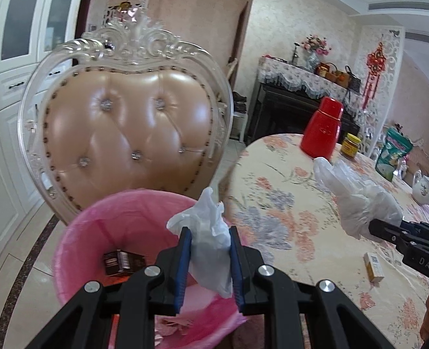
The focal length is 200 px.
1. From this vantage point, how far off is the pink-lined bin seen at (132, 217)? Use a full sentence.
The estimated depth of the pink-lined bin seen at (132, 217) from the camera is 0.300 meters.
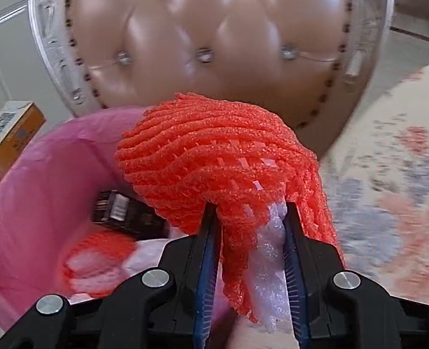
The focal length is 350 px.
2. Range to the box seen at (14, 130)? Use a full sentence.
The estimated depth of the box seen at (14, 130) from the camera is 0.168 meters.
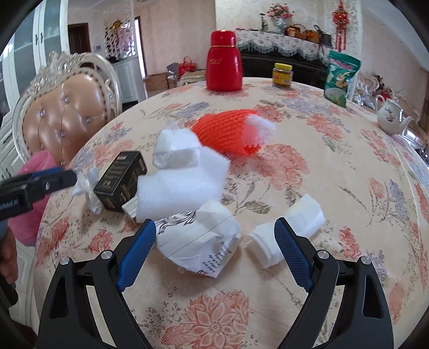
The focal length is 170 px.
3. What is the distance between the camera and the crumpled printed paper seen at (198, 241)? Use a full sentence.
From the viewpoint of this photo, the crumpled printed paper seen at (198, 241) is 0.119 meters away.
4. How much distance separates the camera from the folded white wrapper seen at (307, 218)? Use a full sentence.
Seen from the camera, the folded white wrapper seen at (307, 218) lies at a depth of 0.152 meters.
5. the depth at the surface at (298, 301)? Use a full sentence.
The depth of the surface at (298, 301) is 0.110 meters.
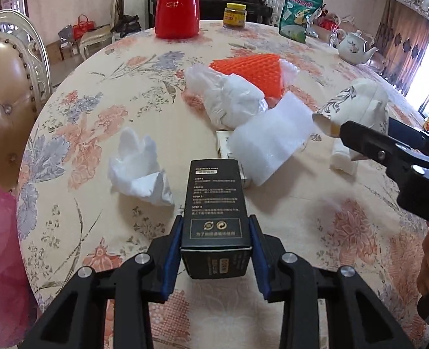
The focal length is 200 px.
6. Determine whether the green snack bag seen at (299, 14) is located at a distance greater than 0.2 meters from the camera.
yes
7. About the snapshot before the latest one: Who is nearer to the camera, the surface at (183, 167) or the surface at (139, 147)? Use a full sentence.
Between the surface at (183, 167) and the surface at (139, 147), the one that comes first in depth is the surface at (183, 167).
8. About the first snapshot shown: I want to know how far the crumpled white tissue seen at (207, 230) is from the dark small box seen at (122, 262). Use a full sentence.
The actual distance between the crumpled white tissue seen at (207, 230) and the dark small box seen at (122, 262) is close to 0.246 meters.
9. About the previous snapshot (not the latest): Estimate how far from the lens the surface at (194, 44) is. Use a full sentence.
The surface at (194, 44) lies at roughly 2.809 meters from the camera.
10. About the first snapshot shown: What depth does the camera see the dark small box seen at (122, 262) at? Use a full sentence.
The dark small box seen at (122, 262) has a depth from the camera of 0.274 meters.
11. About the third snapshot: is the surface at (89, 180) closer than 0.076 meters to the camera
no
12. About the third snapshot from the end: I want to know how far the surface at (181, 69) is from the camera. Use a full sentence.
The surface at (181, 69) sits 0.472 meters from the camera.
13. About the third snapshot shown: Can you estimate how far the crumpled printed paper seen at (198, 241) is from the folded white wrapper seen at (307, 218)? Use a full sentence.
A straight line from the folded white wrapper seen at (307, 218) to the crumpled printed paper seen at (198, 241) would be 0.114 meters long.
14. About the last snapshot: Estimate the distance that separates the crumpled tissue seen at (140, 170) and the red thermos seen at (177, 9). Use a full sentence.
The distance separating the crumpled tissue seen at (140, 170) and the red thermos seen at (177, 9) is roughly 0.525 meters.
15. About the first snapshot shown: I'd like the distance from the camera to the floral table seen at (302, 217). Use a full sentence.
Along the camera's viewing axis, the floral table seen at (302, 217) is 0.379 meters out.
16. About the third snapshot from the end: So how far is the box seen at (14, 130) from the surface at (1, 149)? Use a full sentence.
The box seen at (14, 130) and the surface at (1, 149) are 0.014 meters apart.
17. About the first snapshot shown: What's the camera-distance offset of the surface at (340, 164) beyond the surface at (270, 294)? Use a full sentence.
The distance from the camera to the surface at (340, 164) exceeds that to the surface at (270, 294) by 0.159 meters.
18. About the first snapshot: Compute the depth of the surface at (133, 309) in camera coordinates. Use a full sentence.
The surface at (133, 309) has a depth from the camera of 0.051 meters.
